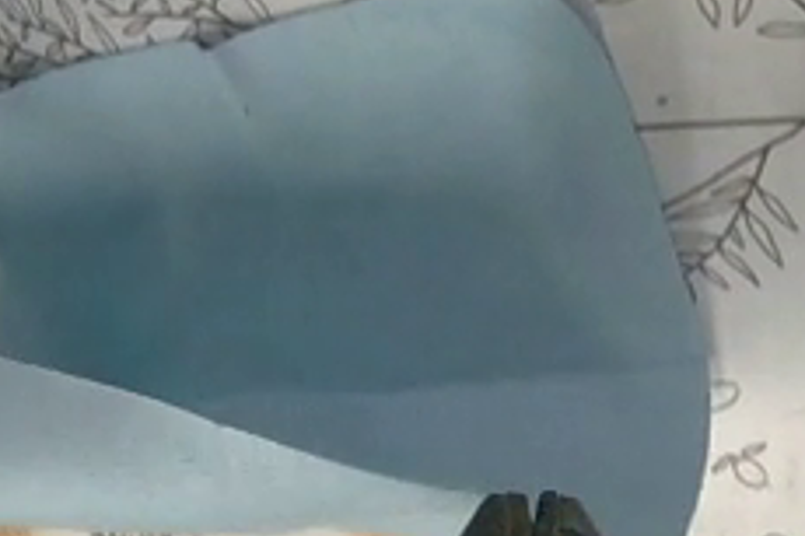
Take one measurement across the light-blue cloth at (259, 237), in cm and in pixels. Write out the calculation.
Real size ≈ 6.8 cm
Edges: (230, 530), (282, 21)
Size in the image = √((282 − 230)² + (530 − 21)²) = 512 px
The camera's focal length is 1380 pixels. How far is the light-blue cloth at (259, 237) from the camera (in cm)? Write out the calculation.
Depth = focal length × real size / size in the image = 1380 × 6.8 / 512 = 18.3 cm
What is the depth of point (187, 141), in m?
0.20
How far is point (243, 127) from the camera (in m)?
0.19
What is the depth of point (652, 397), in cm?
19.4
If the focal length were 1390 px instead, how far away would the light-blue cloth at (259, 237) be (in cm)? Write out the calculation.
Depth = focal length × real size / size in the image = 1390 × 6.8 / 512 = 18.5 cm
